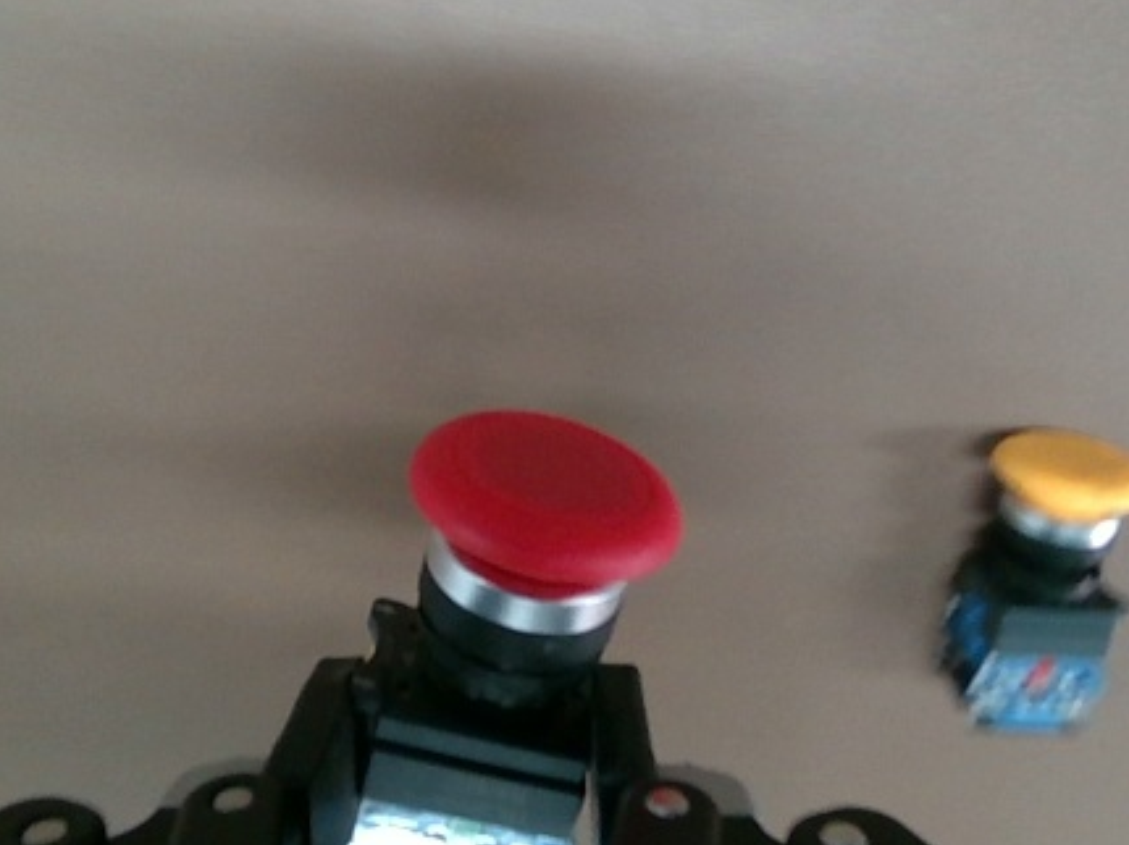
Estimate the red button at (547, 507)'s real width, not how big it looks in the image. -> Roughly 1.5 in.
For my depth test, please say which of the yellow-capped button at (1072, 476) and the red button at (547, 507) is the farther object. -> The yellow-capped button.
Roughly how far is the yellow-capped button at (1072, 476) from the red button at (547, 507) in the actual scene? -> Roughly 7.3 in.
